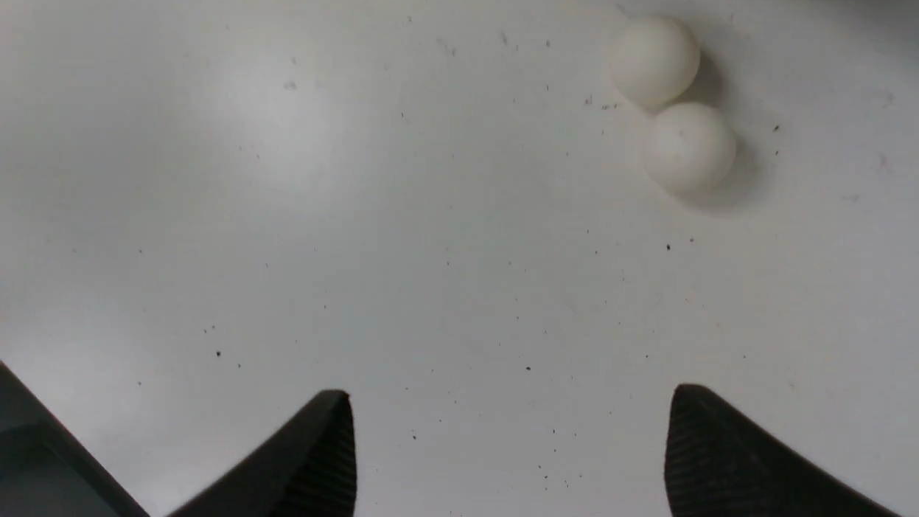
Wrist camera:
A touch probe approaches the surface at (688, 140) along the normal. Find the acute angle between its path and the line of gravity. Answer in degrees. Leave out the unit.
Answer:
16
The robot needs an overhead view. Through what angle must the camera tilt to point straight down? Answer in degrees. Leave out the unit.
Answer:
10
